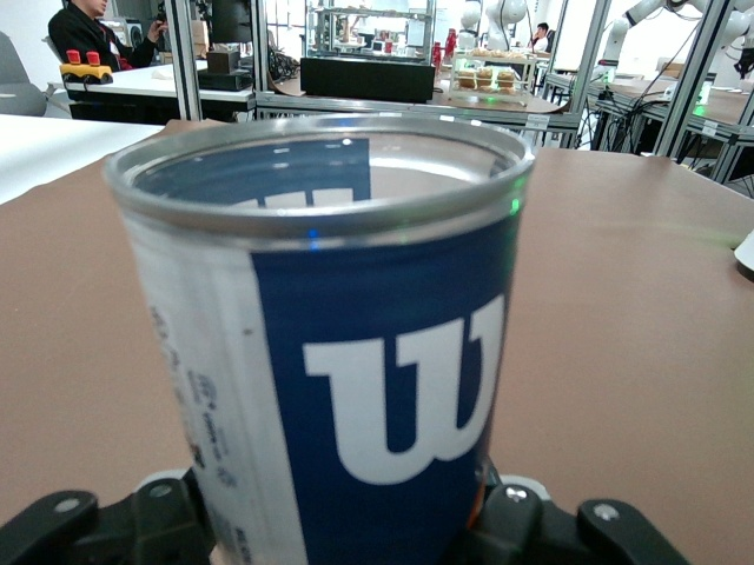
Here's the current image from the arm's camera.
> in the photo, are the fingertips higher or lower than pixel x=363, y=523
higher
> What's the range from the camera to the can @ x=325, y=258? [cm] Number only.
5.8
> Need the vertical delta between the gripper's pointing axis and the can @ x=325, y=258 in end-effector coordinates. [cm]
up by 7.5
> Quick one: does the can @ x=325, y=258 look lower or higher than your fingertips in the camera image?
higher
